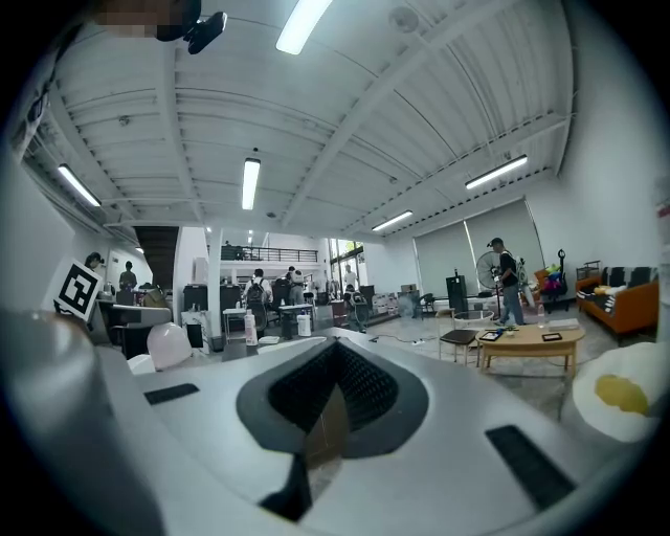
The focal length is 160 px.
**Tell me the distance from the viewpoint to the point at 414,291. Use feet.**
Close to 15.9 ft.

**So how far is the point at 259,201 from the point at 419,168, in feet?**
Around 10.5 ft, point to point.

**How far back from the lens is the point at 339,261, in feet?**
Approximately 18.7 ft.

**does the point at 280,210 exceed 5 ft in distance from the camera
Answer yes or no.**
yes

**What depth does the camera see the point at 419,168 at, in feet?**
The point at 419,168 sits about 7.8 ft away.

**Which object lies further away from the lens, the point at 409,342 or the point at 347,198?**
The point at 347,198 is further away.

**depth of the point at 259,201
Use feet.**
About 10.0 ft.

